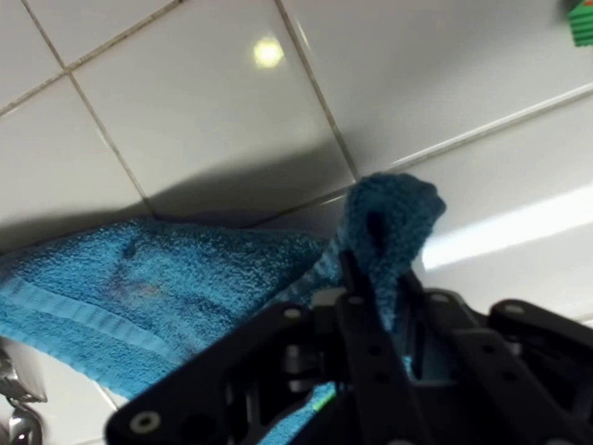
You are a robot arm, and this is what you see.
<question>Is the distance from the camera to the surface at 392,309 smaller than the distance from the camera to the surface at 262,301? Write 1 for yes and 0 for no.</question>
<answer>1</answer>
<question>camera to the blue towel at 214,287 distance pls
Write numbers in words.</question>
<answer>two hundred twenty-two millimetres</answer>
<question>What's the range from the camera to the counter at 190,93? Write numbers in words.</question>
<answer>two hundred twenty-three millimetres</answer>
<question>Depth difference? the surface at 49,423 vs. the surface at 489,141. Write numbers in words.</question>
<answer>one hundred thirty-two millimetres</answer>
<question>How much distance separates the camera from the surface at 139,49? Write numbers in words.</question>
<answer>two hundred eighteen millimetres</answer>
<question>Is the camera more than 100 millimetres away from the surface at 138,97? Write 1 for yes and 0 for no.</question>
<answer>1</answer>
